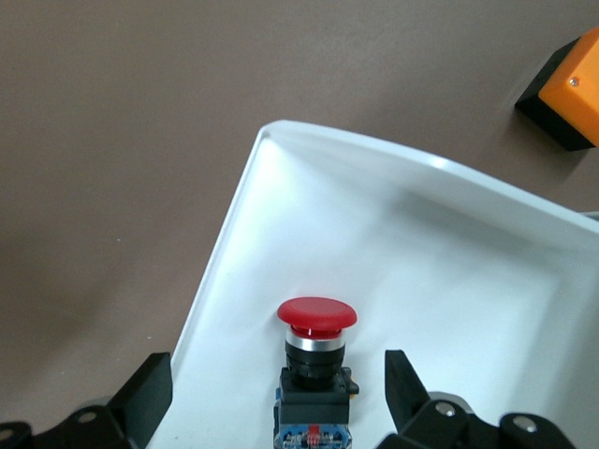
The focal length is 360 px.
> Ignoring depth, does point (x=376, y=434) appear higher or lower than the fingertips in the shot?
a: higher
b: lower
b
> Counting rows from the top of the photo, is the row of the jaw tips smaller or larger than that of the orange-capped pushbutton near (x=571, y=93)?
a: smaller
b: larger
b
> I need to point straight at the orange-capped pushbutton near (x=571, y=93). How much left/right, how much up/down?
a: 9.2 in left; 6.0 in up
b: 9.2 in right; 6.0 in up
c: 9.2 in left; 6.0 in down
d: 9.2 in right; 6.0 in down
b
